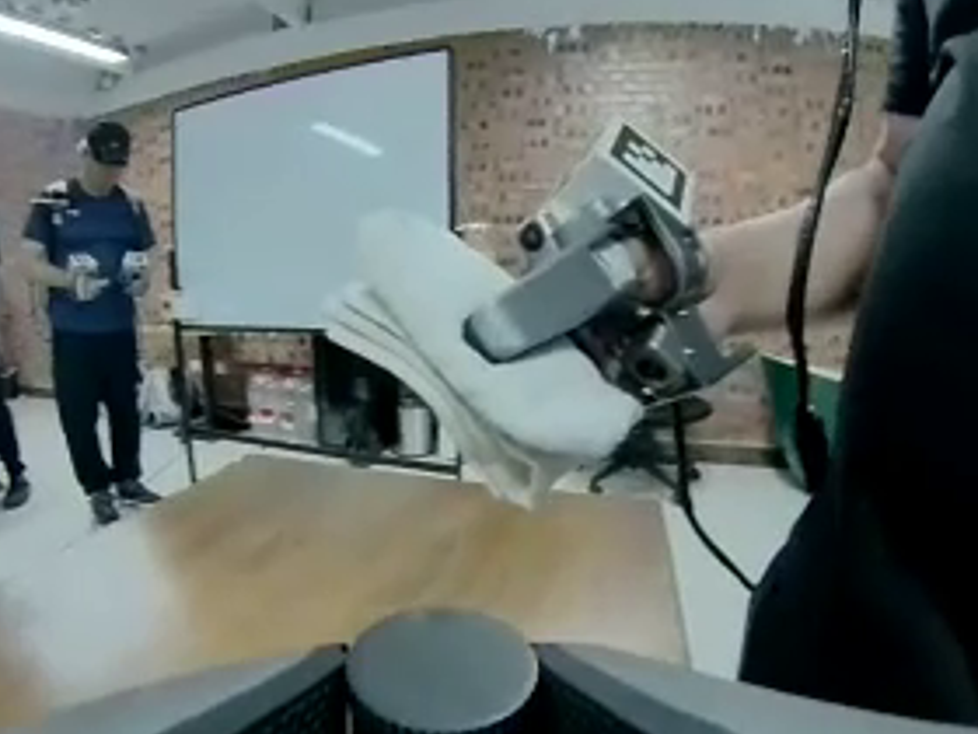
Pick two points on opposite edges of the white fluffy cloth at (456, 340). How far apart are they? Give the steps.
Actual size ≈ 14.2 cm
Opposite edges: (361, 250), (584, 462)
Size in the image = √((584 − 361)² + (462 − 250)²) = 308 px
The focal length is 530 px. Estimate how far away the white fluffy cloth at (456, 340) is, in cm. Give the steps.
Depth = focal length × actual size / size in the image = 530 × 14.2 / 308 = 24.4 cm
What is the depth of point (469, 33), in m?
2.773
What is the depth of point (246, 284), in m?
1.883
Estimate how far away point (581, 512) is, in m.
0.607
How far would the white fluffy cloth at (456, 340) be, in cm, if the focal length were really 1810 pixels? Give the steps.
Depth = focal length × actual size / size in the image = 1810 × 14.2 / 308 = 83.4 cm
